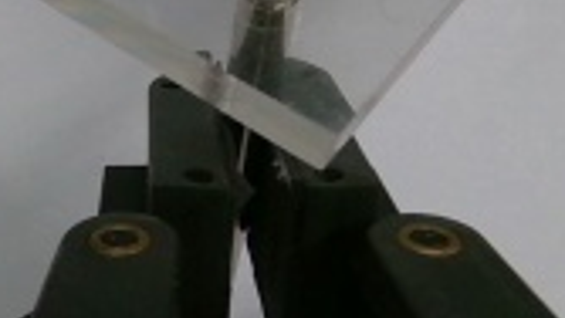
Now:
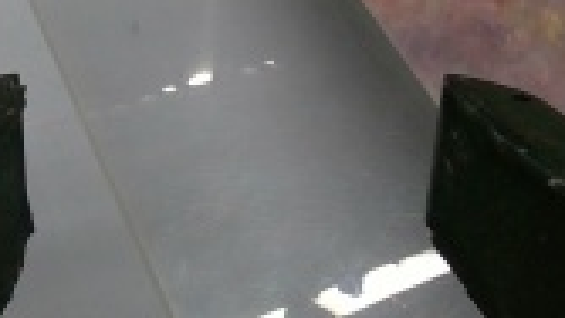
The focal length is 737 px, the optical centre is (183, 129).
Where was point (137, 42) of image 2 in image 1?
out of view
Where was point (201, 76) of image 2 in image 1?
out of view
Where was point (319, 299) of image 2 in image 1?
out of view
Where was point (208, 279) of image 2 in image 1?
out of view
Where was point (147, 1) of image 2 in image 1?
out of view
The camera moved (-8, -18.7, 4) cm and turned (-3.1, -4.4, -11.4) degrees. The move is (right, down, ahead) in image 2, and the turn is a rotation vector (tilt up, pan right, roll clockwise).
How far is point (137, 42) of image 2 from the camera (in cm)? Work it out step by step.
In image 1: out of view, so can't triangulate
Depth by eye ≈ 17.7 cm
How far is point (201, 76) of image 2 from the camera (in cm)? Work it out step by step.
In image 1: out of view, so can't triangulate
Depth by eye ≈ 17.8 cm
